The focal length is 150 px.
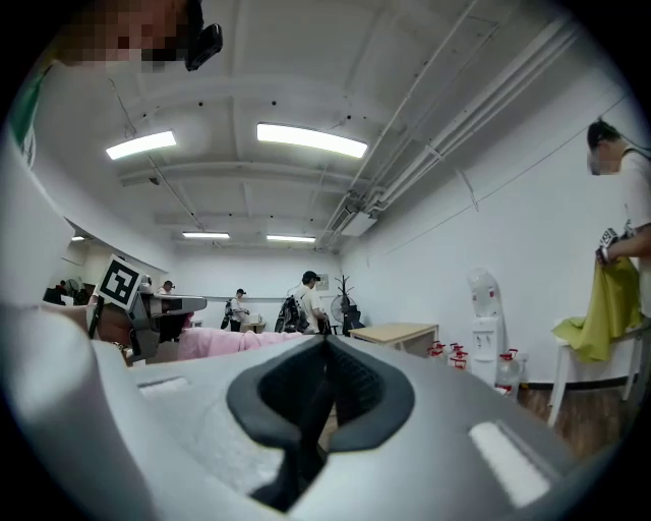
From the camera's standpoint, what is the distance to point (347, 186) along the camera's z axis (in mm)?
3059

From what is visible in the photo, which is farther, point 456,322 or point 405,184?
point 405,184

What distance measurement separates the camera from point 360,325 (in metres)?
3.193

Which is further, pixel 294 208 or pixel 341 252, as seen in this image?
pixel 341 252

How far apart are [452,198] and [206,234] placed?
501.1cm

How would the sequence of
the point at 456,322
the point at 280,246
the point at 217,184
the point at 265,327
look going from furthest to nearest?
the point at 280,246 → the point at 265,327 → the point at 217,184 → the point at 456,322

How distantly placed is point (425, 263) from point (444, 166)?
156.8 centimetres

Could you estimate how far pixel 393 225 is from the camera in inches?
119.90

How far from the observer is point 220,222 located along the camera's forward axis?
3861 millimetres

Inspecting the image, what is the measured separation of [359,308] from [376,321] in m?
0.866

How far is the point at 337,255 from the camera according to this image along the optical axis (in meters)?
5.897

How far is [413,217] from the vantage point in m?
2.501

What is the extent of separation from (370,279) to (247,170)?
365.8 cm

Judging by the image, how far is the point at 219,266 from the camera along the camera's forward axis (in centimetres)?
451.9

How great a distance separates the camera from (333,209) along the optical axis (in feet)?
12.822

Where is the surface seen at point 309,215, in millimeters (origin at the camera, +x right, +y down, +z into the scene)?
(-452, -1186, 4106)

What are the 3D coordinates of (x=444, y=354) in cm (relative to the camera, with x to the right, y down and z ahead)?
(140.5, 115.0, 138.2)

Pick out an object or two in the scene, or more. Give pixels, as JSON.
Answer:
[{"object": "pink clothing", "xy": [219, 341]}]
